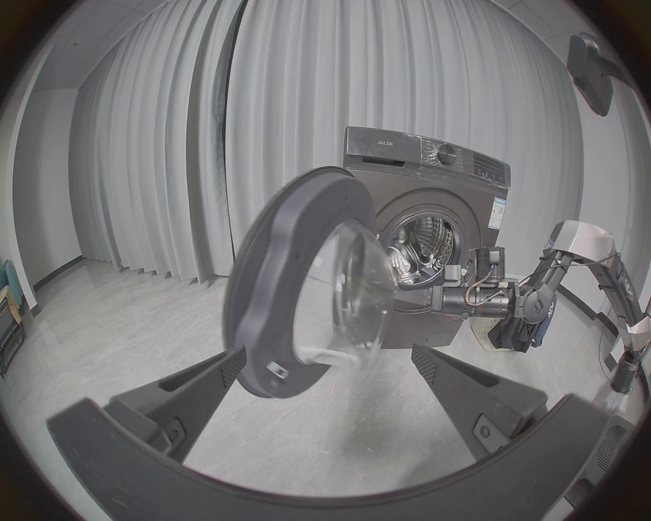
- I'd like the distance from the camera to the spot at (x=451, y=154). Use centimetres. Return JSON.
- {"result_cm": 38.7}
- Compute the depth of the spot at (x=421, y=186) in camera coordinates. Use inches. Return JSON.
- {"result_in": 17.7}
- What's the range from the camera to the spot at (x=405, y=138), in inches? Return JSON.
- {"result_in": 15.8}
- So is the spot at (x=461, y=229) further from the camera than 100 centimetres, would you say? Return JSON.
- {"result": false}
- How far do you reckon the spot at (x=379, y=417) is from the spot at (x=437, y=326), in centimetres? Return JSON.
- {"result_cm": 42.6}
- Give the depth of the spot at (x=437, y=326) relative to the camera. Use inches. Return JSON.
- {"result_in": 25.4}
